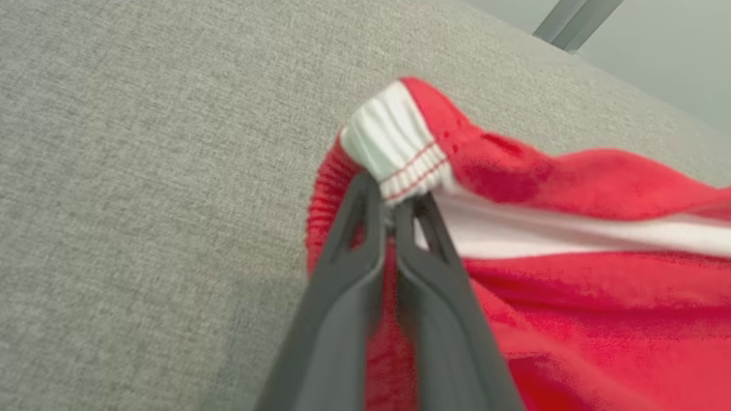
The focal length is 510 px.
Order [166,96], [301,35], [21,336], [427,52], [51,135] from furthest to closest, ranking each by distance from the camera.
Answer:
1. [427,52]
2. [301,35]
3. [166,96]
4. [51,135]
5. [21,336]

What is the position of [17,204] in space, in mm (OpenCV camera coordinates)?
(-92, 0, 132)

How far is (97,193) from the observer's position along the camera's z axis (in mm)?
142

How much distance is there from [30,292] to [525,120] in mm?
215

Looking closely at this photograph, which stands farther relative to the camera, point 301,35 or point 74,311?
point 301,35

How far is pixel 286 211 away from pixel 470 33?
0.190 metres

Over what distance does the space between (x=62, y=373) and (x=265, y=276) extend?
54mm

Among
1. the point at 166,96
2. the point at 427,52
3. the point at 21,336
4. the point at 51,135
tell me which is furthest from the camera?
the point at 427,52

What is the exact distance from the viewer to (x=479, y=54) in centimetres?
27.9

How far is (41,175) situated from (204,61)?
0.236 feet

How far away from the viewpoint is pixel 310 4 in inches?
9.28

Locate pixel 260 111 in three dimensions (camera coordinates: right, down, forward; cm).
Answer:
(-3.8, -3.5, 18.2)

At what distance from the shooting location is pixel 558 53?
0.346m

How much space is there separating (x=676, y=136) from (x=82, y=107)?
1.130 feet

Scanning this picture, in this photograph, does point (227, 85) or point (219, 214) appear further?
point (227, 85)

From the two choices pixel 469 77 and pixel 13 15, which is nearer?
pixel 13 15

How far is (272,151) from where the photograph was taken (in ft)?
0.573

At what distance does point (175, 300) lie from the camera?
0.444 ft

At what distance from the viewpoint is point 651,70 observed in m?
0.677

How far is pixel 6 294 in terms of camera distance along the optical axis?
0.395ft

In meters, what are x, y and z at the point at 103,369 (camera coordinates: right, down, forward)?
(-0.062, 0.038, 0.121)

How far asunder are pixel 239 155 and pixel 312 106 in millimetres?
41

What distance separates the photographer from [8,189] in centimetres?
13.3
